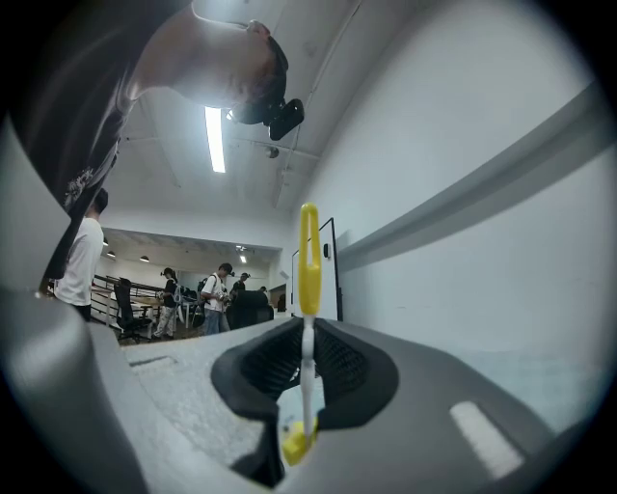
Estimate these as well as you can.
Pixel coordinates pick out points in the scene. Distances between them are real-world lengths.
Question: Estimate the distance that separates pixel (254, 287) and pixel (402, 283).
Answer: 5.3m.

Question: Going by depth from the camera, is pixel (259, 173) the nearer one relative to pixel (383, 261)? (Y/N)
Answer: N.

Question: From this vantage point, how far off is pixel (338, 202)?
Answer: 1.5m.

Question: Estimate depth: pixel (389, 165).
Answer: 0.9m.

Question: How much distance separates the camera from pixel (402, 283)?
Answer: 0.9m.

